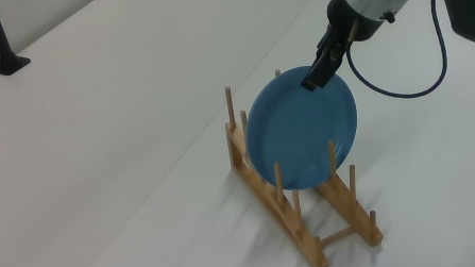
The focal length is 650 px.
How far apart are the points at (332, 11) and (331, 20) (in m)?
0.013
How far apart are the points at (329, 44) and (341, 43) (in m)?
0.016
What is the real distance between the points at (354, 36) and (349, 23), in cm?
2.3
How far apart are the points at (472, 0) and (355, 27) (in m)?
0.167
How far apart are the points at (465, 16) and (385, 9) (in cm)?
10.5
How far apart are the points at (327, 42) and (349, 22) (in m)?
0.060
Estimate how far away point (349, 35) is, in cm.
85.9
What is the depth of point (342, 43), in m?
0.872
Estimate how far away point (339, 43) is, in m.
0.874
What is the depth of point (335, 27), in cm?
86.0
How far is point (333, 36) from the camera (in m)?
0.874
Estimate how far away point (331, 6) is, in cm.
86.0
